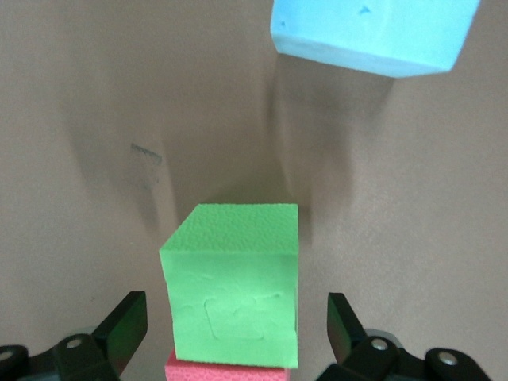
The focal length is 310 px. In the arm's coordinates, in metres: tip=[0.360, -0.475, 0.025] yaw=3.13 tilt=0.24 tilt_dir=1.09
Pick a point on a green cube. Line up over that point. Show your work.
Green cube: pixel (230, 259)
Spot straight below the gripper: (237, 310)
Offset right in the image ≈ 0.003 m
Offset up in the image ≈ 0.044 m
Image right, in the arm's axes = (cos(yaw), sin(yaw)) = (cos(3.13), sin(3.13)) = (-1.000, 0.012)
Image up, in the arm's axes = (-sin(yaw), cos(yaw)) = (-0.012, -1.000)
Move = offset right · image right + offset up · image up = 0.003 · (-1.000, 0.012) + 0.044 · (-0.012, -1.000) = (-0.004, -0.044) m
New position = tip + move = (0.360, -0.475) + (-0.004, -0.044) = (0.356, -0.519) m
Length of the move = √((-0.004)² + (-0.044)²) = 0.044 m
Lined up before moving (within 0.02 m)? 0.044 ≥ 0.02, so no
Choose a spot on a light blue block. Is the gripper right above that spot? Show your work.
Light blue block: pixel (395, 39)
Spot straight below the gripper: (237, 310)
Offset right in the image ≈ 0.060 m
Offset up in the image ≈ 0.125 m
Image right, in the arm's axes = (cos(yaw), sin(yaw)) = (cos(3.13), sin(3.13)) = (-1.000, 0.012)
Image up, in the arm's axes = (-sin(yaw), cos(yaw)) = (-0.012, -1.000)
Move = offset right · image right + offset up · image up = 0.060 · (-1.000, 0.012) + 0.125 · (-0.012, -1.000) = (-0.061, -0.124) m
New position = tip + move = (0.360, -0.475) + (-0.061, -0.124) = (0.299, -0.599) m
Length of the move = √((-0.061)² + (-0.124)²) = 0.138 m
Lined up (within 0.02 m)? 0.138 ≥ 0.02, so no
